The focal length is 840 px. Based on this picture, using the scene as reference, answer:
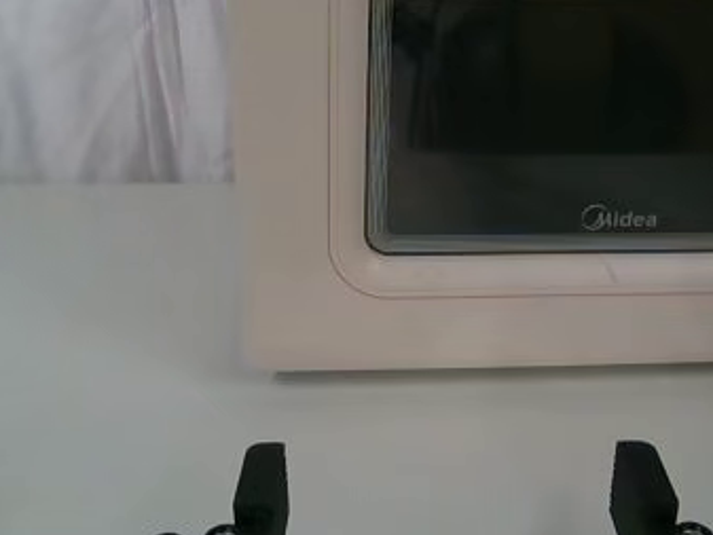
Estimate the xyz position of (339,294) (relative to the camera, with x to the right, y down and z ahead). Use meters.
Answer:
(-0.007, 0.011, 0.368)

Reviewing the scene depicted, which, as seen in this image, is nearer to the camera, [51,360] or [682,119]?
[682,119]

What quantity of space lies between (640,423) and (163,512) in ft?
0.675

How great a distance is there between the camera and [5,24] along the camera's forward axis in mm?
632

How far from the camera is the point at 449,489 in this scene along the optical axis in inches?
13.55

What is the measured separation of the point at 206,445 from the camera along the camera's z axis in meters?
0.371

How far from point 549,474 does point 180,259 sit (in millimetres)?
267

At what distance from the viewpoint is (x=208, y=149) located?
0.683 m

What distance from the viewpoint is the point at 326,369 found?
38.8 centimetres

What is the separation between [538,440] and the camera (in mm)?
368

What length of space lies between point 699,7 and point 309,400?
239mm

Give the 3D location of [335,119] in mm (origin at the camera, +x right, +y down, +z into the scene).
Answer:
(-8, -58, 328)

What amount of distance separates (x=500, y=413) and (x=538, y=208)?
96 mm

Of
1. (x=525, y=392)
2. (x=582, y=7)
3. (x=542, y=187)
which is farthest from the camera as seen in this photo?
(x=525, y=392)

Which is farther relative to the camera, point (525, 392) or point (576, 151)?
point (525, 392)

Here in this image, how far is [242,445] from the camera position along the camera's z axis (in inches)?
14.54

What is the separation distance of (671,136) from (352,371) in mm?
184

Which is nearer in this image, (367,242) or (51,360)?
(367,242)

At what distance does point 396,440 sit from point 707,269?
6.22 inches

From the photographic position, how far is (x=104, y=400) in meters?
0.399

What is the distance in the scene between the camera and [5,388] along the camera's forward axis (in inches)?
16.07

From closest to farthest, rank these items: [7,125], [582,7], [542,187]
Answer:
[582,7] → [542,187] → [7,125]

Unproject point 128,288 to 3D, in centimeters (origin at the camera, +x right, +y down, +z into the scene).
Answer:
(-12.9, 1.1, 48.8)
